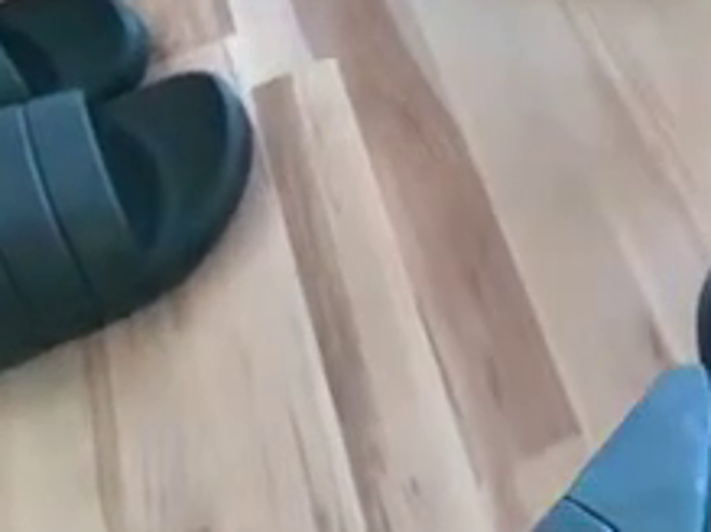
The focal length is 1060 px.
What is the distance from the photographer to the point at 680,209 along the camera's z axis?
0.433m

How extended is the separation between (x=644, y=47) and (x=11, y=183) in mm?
281

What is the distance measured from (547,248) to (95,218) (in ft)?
0.616

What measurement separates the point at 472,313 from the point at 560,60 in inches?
5.34

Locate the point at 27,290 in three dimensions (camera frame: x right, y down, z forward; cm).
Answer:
(-12.8, 0.9, 47.1)

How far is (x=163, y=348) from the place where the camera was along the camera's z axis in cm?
49.0

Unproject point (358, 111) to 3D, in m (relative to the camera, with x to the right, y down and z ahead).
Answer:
(0.004, -0.074, 0.518)

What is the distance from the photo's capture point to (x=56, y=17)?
22.85 inches

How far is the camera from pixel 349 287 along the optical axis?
47.2cm

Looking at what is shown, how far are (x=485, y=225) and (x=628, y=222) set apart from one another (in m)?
0.063

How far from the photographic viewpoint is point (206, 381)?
47.4 cm

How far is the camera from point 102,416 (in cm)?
48.4

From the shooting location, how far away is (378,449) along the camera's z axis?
431 millimetres

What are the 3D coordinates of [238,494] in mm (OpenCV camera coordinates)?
(-43, 91, 444)

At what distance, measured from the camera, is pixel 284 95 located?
1.771 feet

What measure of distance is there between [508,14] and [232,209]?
16.2cm

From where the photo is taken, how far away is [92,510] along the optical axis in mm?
464
